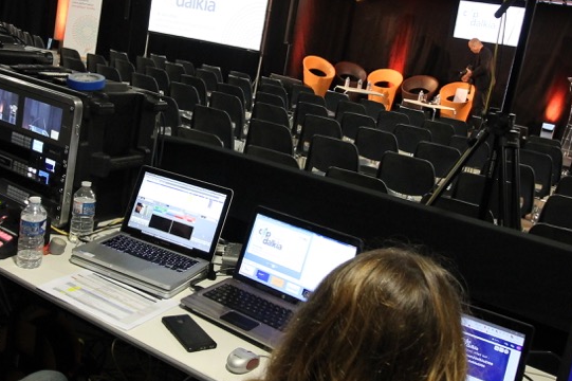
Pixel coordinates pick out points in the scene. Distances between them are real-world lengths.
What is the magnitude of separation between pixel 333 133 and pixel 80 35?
817cm

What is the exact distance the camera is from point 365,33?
13772 millimetres

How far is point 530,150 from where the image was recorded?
6.31 metres

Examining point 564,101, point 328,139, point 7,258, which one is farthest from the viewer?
point 564,101

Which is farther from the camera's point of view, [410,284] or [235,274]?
[235,274]

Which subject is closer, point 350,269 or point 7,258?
point 350,269

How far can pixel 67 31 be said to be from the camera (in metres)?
12.4

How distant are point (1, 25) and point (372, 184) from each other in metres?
3.79

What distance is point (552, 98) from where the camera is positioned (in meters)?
12.9

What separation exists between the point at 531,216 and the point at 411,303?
189 inches

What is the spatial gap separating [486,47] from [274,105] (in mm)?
7259

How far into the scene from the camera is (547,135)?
12750 millimetres

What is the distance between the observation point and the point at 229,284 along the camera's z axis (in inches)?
86.6

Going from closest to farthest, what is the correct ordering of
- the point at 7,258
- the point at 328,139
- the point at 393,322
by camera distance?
the point at 393,322 < the point at 7,258 < the point at 328,139

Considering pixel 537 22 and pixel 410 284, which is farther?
pixel 537 22

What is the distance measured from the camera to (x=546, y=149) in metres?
7.14

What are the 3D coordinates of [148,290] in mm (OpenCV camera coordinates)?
(-472, 334, 2103)

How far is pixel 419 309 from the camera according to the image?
0.98 m

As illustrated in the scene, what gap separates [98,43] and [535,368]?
15.1 meters

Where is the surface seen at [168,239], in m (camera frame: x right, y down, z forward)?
(-0.46, 0.18, 2.39)

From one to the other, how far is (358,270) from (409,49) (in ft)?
43.1

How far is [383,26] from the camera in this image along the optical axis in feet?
44.6

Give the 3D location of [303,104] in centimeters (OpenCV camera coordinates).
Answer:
(20, -107, 760)
